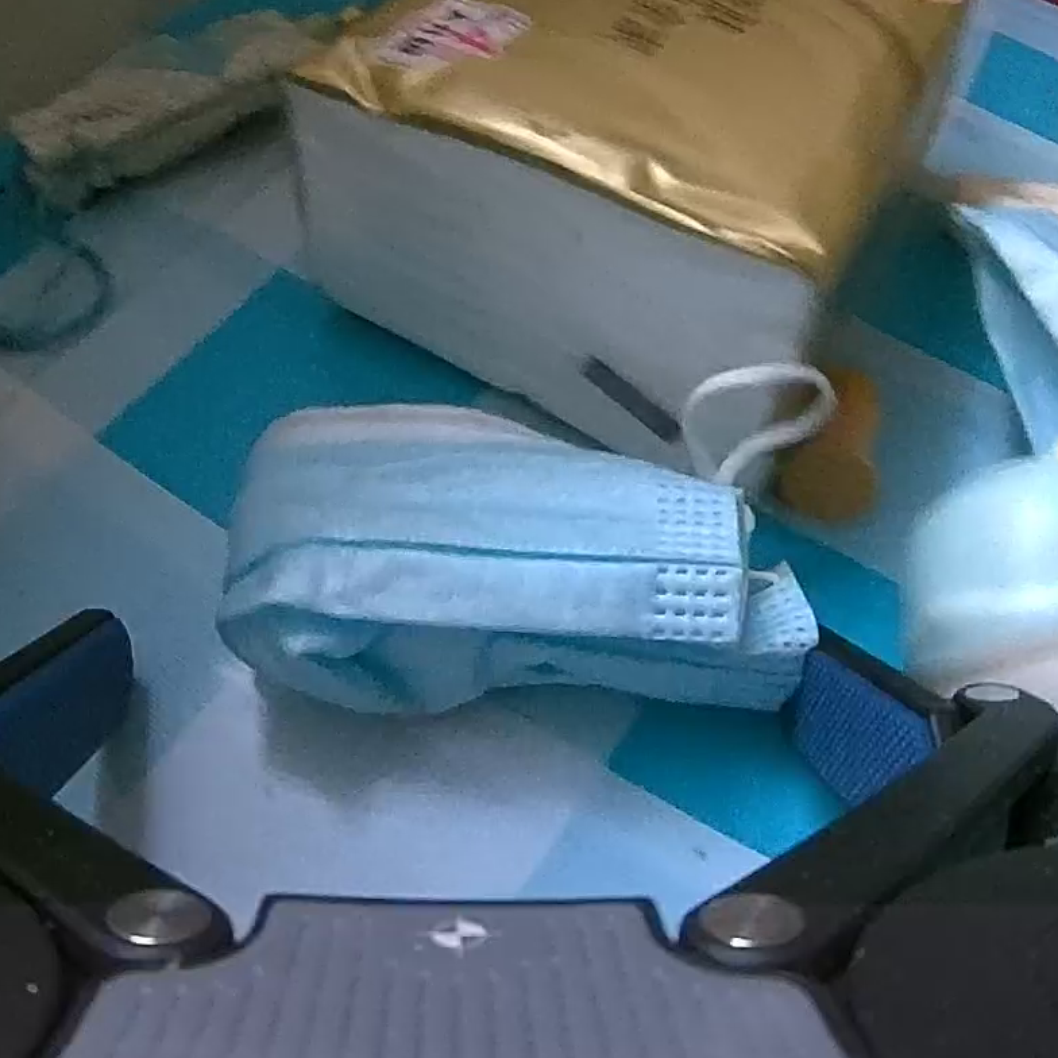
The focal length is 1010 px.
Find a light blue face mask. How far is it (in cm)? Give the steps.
Position in the image: (413, 555)
Edges: (228, 560), (745, 560)
Apparent size = 745 - 228 = 517 px
Real size ≈ 6.8 cm
Depth = focal length × real size / apparent size = 1010 × 6.8 / 517 = 13.3 cm
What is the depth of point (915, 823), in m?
0.072
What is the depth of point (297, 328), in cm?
19.6
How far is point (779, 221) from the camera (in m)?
0.130
